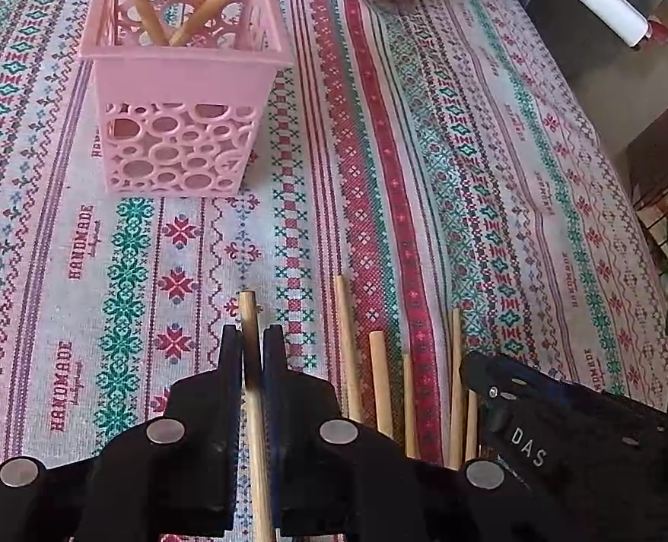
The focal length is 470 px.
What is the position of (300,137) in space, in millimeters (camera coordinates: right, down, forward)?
(-20, -82, 282)

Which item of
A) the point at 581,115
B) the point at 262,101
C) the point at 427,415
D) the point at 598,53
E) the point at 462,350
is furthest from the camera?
the point at 598,53

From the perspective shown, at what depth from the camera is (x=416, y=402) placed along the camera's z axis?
0.781 ft

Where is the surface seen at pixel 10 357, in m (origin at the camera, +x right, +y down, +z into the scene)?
(-0.144, 0.044, 0.174)

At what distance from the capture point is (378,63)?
1.118 ft

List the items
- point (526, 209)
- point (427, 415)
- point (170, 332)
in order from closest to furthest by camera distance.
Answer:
point (170, 332)
point (427, 415)
point (526, 209)

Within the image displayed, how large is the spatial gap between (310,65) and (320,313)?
0.603ft

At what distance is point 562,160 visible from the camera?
380mm

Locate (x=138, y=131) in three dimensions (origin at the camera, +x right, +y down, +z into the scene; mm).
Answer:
(-83, -60, 183)

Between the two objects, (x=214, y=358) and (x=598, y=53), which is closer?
(x=214, y=358)

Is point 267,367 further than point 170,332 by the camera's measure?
No

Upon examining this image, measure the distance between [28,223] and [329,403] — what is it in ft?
0.627

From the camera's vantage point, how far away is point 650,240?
0.484 meters

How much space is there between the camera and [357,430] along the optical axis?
0.282 ft

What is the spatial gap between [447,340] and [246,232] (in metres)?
0.127

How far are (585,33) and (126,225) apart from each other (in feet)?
3.356

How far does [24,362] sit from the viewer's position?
17.6 centimetres

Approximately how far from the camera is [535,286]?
30.4 cm

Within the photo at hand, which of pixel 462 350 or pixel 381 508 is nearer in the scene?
pixel 381 508

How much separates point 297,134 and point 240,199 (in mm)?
63

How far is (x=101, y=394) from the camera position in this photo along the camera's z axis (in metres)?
0.185

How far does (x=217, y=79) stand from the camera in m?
0.165

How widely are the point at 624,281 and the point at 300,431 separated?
35.9 centimetres
